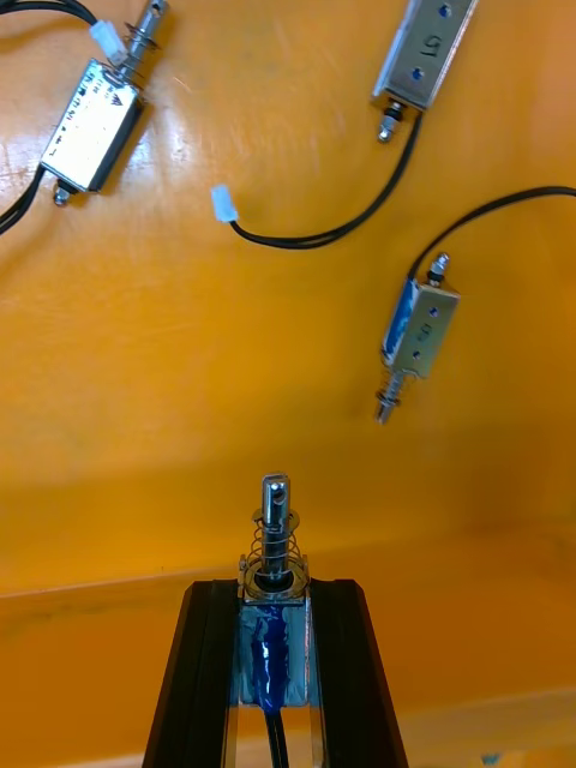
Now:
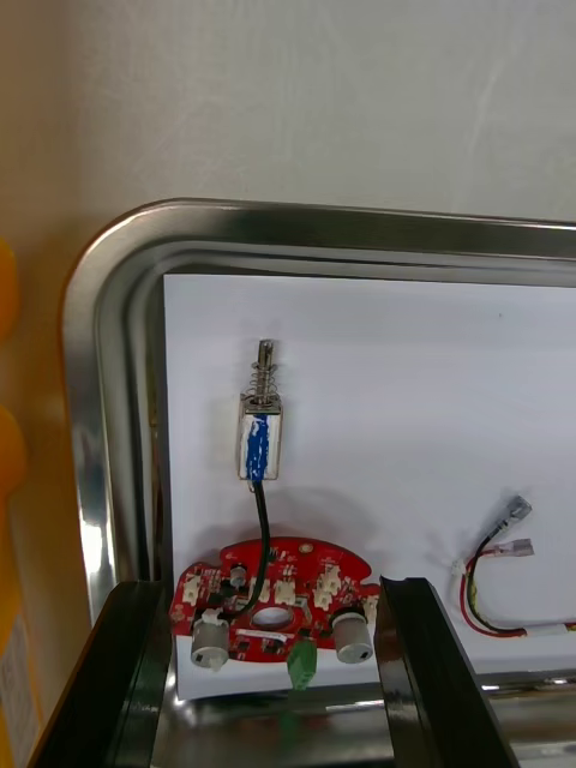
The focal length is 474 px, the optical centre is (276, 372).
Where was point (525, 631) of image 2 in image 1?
out of view
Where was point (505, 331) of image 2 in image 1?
out of view
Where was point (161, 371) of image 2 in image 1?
out of view
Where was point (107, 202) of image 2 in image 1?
out of view
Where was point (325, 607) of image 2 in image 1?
out of view
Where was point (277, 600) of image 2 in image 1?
out of view
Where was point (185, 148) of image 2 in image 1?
out of view
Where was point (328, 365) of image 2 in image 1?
out of view
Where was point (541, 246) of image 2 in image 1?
out of view
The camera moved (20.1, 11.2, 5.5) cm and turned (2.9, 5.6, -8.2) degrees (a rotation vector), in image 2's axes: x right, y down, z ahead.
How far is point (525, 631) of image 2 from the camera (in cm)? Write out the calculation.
Same point in image 1: out of view, so can't triangulate
Estimated depth ≈ 24.4 cm
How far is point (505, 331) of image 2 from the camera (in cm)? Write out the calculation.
Same point in image 1: out of view, so can't triangulate
Estimated depth ≈ 18.4 cm
